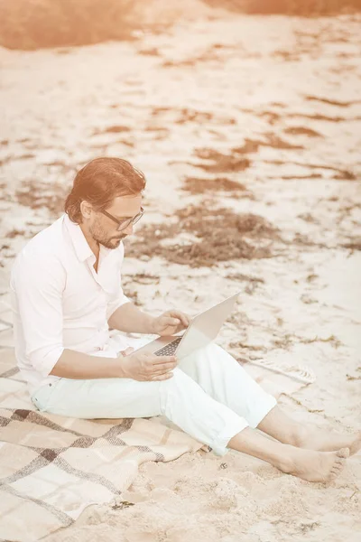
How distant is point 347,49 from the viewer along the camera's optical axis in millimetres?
10789

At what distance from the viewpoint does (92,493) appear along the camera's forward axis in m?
2.70

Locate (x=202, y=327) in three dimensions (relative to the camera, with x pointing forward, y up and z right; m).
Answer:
(2.93, -0.22, 0.09)

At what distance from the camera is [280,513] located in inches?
104

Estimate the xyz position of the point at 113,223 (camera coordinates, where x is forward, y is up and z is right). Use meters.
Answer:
(2.89, 0.18, -0.26)

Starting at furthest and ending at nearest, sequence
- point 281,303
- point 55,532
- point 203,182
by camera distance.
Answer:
point 203,182 > point 281,303 > point 55,532

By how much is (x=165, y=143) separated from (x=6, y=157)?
180cm

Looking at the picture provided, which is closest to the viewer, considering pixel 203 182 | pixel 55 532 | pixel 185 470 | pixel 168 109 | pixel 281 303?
pixel 55 532

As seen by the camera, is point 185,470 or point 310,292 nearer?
point 185,470

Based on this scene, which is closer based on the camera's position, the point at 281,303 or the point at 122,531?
the point at 122,531

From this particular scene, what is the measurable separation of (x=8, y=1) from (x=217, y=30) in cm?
311

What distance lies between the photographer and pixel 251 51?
10.8 meters

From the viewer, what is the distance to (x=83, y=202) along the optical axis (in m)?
2.85

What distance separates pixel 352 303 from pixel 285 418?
6.75 feet

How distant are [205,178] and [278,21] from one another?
5.09 m

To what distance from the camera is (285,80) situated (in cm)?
1007

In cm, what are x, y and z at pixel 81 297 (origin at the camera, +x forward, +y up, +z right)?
(297, -11, -39)

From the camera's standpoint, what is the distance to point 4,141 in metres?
8.62

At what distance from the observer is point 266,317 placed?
4.70 metres

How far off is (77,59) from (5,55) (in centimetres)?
100

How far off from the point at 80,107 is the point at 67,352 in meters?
7.10

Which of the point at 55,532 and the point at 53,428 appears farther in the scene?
the point at 53,428

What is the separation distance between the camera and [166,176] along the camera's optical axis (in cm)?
769
